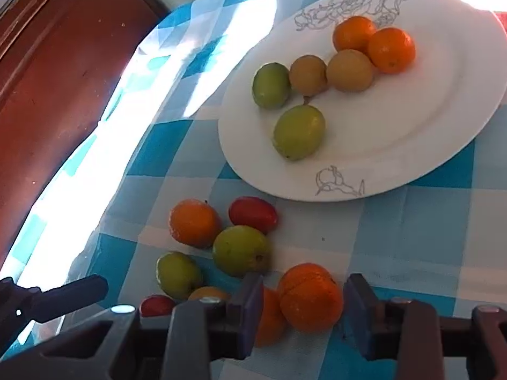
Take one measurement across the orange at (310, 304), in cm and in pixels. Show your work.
Physical span ≈ 3.3 cm
Opposite edges: (303, 264), (316, 333)
Span in pixels = √((316 − 303)² + (333 − 264)²) = 70 px
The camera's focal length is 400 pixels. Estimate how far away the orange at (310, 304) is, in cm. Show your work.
Distance = focal length × physical span ÷ span in pixels = 400 × 3.3 ÷ 70 = 18.9 cm
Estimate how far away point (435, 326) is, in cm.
8.1
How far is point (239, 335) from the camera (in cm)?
9.0
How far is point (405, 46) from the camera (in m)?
0.226
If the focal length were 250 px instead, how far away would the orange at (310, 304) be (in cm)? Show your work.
Distance = focal length × physical span ÷ span in pixels = 250 × 3.3 ÷ 70 = 11.8 cm
